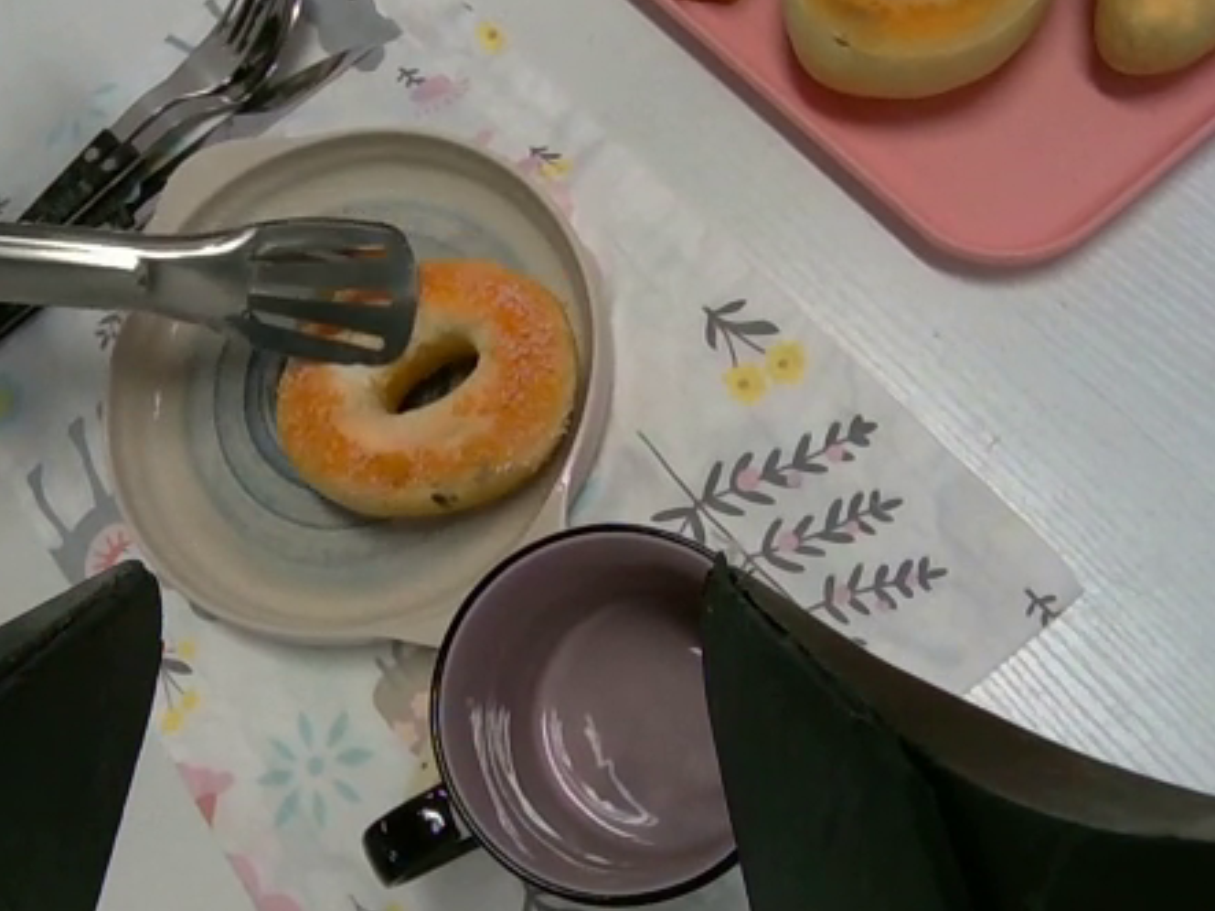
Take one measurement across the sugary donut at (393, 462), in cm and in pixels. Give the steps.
Physical span ~ 9.7 cm
Edges: (319, 491), (560, 305)
Span in the image = sqrt((560 - 319)**2 + (491 - 305)**2) = 304 px
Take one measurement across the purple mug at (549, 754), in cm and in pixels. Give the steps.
Physical span ~ 8.2 cm
Edges: (549, 539), (549, 890)
Span in the image = 890 - 539 = 351 px
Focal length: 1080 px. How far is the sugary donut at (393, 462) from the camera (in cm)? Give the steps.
Distance from the camera = focal length * physical span / span in the image = 1080 * 9.7 / 304 = 34.5 cm
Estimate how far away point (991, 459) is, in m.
0.320
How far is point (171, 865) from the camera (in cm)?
36.7
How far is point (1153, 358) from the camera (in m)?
0.314
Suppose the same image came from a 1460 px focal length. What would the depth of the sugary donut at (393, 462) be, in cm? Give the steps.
Distance from the camera = focal length * physical span / span in the image = 1460 * 9.7 / 304 = 46.6 cm
